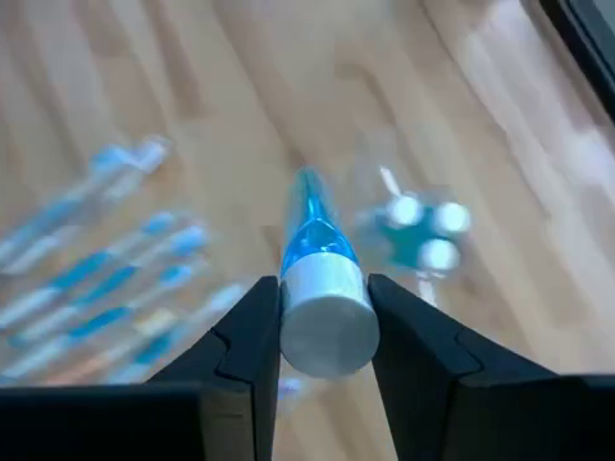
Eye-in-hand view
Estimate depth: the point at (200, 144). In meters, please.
0.393
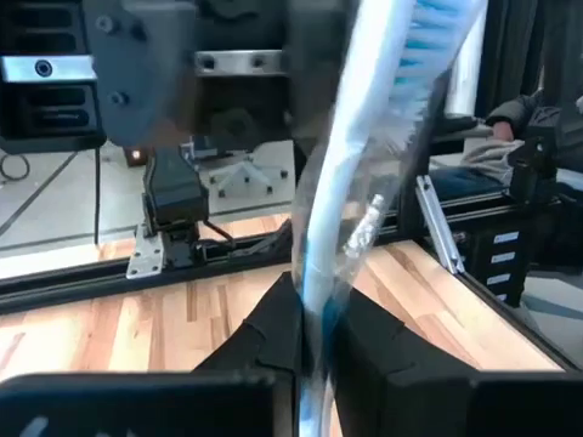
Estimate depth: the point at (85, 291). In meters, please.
0.615
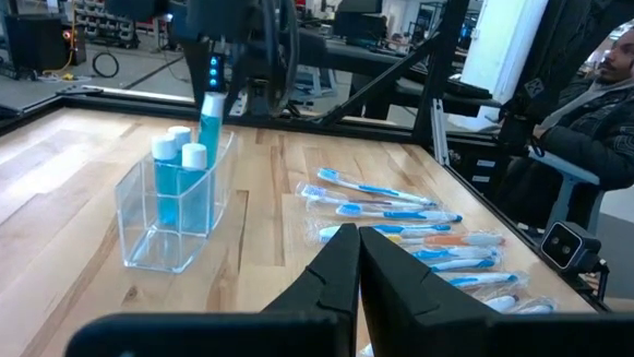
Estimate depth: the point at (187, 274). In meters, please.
0.316
